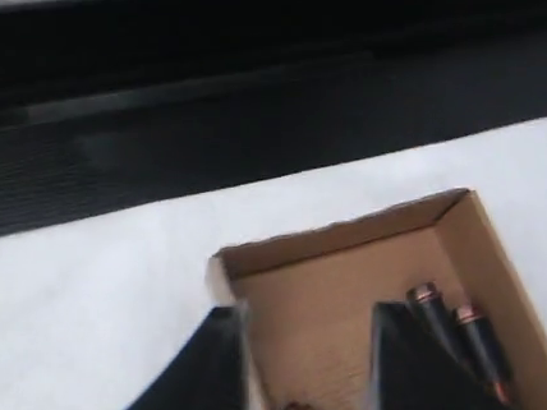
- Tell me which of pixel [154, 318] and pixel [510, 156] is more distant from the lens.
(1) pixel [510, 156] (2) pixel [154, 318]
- (1) pixel [510, 156]
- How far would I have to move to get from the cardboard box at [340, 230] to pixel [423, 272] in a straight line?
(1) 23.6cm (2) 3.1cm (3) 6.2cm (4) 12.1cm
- (3) 6.2cm
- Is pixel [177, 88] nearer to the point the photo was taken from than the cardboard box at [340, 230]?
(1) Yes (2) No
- (2) No
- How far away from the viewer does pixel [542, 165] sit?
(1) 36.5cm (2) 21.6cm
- (1) 36.5cm
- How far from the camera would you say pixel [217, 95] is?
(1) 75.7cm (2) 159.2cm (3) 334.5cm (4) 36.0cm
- (4) 36.0cm
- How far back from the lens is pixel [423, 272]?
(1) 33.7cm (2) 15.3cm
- (1) 33.7cm
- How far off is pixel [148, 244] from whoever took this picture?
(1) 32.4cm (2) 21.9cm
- (1) 32.4cm
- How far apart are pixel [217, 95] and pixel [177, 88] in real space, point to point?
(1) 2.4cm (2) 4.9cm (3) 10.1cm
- (1) 2.4cm
